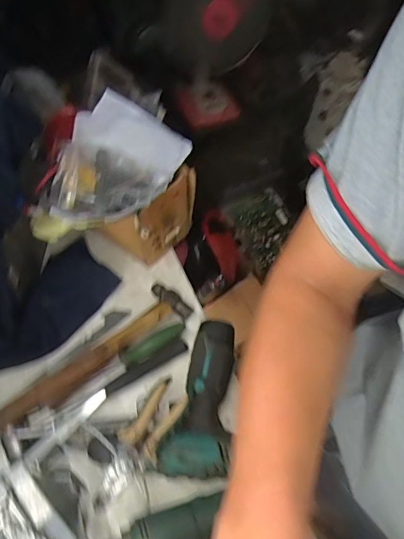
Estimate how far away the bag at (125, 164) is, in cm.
57.7
